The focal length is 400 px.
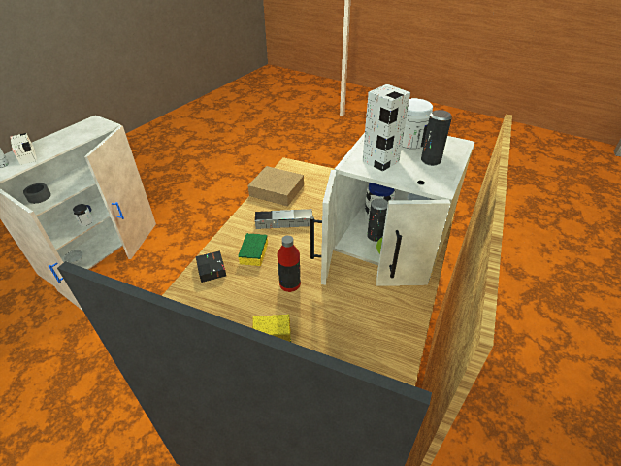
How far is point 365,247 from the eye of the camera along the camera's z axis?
4.065 ft

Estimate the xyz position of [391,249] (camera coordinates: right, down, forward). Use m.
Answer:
(0.208, 0.041, 1.038)

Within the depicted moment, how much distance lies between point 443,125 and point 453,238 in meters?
1.520

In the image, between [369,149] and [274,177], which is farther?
[274,177]

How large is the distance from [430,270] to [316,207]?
475mm

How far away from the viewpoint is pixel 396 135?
100.2 centimetres

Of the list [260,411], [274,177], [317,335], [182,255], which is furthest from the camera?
[182,255]

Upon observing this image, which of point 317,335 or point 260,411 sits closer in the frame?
point 260,411

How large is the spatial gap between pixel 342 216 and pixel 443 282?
1.145m

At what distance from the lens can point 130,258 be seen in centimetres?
225.7

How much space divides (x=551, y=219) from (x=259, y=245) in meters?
2.095

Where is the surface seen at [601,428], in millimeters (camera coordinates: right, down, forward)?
(1124, 756, 1563)

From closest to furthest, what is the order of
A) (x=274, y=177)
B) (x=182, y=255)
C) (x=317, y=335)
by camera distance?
1. (x=317, y=335)
2. (x=274, y=177)
3. (x=182, y=255)

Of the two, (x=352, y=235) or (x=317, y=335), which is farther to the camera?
(x=352, y=235)

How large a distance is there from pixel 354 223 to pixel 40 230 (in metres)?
1.230

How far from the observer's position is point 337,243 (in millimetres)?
1243

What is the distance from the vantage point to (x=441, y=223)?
985 mm

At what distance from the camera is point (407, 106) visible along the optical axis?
970mm

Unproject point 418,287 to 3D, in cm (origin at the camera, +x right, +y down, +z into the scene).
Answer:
(30.3, 15.3, 113.1)

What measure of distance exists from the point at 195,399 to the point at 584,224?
98.51 inches

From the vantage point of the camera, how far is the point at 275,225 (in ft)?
4.322

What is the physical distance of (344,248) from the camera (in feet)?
4.056

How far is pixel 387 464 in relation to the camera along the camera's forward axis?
768 mm
